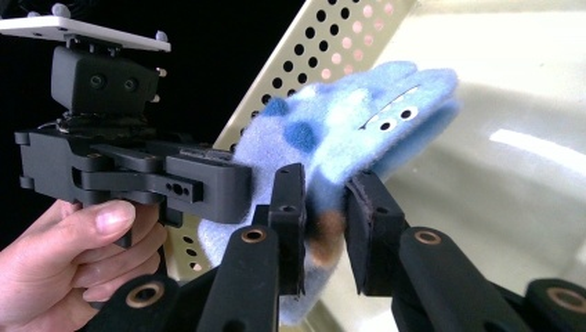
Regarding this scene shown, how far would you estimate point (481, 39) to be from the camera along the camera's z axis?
0.198m

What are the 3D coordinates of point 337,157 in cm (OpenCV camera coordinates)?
(1.5, -0.3, 9.7)

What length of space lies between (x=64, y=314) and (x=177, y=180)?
127mm

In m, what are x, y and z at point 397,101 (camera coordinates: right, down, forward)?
(0.033, -0.020, 0.095)

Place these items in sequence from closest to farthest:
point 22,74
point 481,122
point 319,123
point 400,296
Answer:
1. point 400,296
2. point 319,123
3. point 481,122
4. point 22,74

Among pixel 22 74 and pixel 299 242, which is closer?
pixel 299 242

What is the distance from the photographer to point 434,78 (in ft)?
0.303

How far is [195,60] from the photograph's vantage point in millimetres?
734

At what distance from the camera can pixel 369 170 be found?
0.311ft

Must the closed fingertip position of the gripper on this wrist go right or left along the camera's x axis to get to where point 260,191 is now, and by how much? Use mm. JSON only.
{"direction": "left", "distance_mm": 22}

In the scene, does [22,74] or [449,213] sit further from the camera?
[22,74]

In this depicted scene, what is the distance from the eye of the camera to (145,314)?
51mm

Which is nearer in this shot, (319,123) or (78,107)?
(319,123)

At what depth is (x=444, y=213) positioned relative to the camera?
0.565ft

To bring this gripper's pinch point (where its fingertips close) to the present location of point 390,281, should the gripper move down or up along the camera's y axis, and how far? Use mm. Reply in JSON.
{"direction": "down", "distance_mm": 22}

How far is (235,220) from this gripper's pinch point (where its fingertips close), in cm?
3.5

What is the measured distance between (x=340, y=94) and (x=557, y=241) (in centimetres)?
11.6

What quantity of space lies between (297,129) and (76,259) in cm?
14.1

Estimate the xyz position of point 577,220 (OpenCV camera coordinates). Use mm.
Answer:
(124, 24, 130)

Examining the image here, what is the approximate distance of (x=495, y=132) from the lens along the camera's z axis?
0.169 metres

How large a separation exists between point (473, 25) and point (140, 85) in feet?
0.732

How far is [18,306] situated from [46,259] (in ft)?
0.115

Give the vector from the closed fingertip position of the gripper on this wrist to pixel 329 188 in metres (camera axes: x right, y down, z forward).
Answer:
(0.003, 0.001, -0.019)

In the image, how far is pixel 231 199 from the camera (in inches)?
4.57

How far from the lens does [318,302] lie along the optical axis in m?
0.208

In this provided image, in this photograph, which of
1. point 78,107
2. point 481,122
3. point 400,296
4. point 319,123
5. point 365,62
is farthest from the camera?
point 365,62

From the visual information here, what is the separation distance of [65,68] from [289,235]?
0.498 ft
